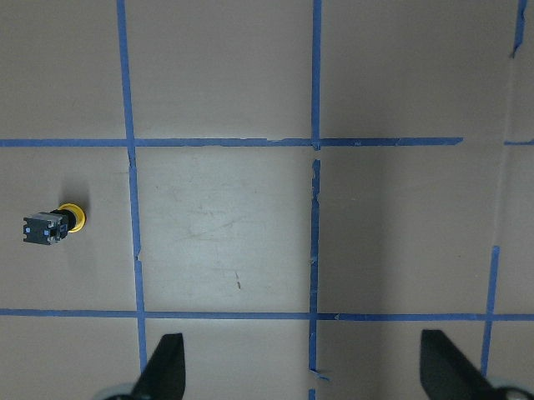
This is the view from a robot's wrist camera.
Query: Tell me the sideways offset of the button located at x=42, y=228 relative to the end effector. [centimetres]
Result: left 27.8
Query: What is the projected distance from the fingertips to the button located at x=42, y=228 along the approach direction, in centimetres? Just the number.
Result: 28.7
